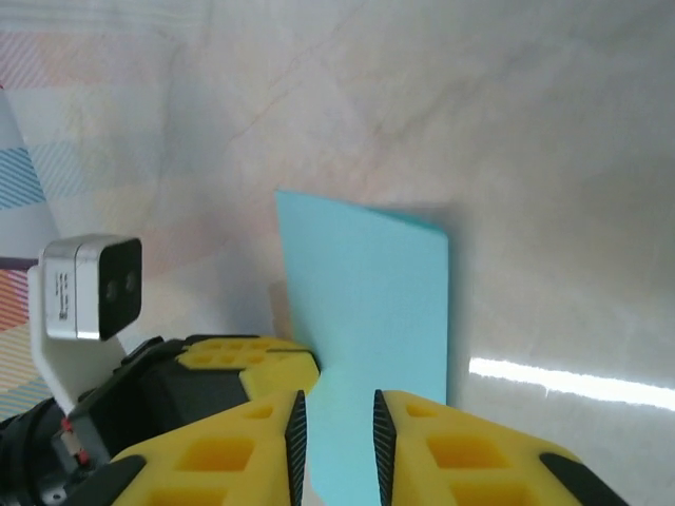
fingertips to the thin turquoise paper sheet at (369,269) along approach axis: 3 inches.
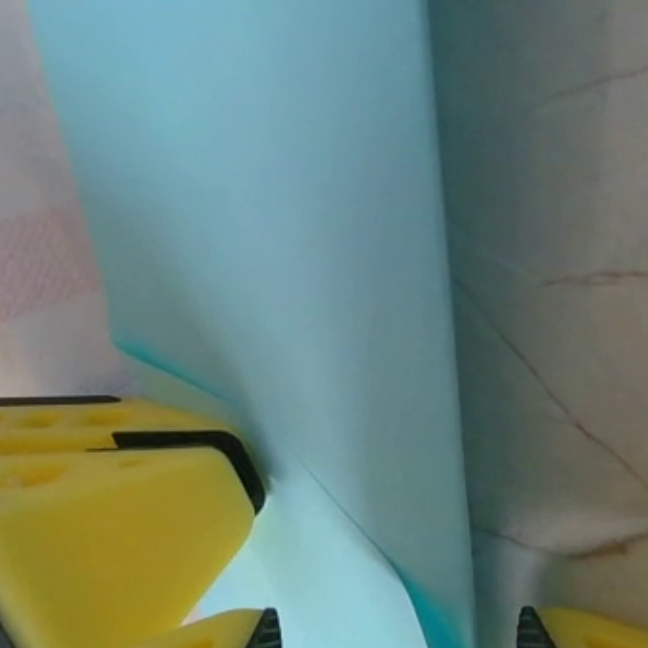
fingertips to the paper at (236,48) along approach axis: 1 inch.
